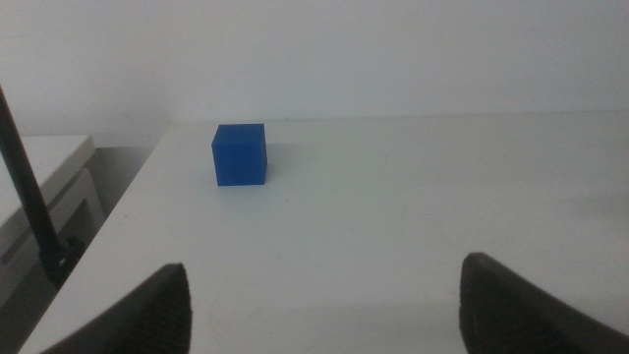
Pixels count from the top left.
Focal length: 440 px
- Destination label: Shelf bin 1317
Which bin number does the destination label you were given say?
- Bin 1317
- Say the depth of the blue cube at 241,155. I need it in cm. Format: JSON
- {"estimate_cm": 47.3}
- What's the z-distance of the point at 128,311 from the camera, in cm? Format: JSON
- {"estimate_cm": 8.9}
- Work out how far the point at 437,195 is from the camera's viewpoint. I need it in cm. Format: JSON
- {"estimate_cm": 46.3}
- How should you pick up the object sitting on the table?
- Line your fingers up with two opposite flat sides, then close them gently and lift straight up.
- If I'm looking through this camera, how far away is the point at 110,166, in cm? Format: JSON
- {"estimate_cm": 70.2}
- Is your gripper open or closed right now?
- It's open
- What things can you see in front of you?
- I can see a blue cube on a white table, a dark rod at the left, a pale wall and my two dark gripper fingers.
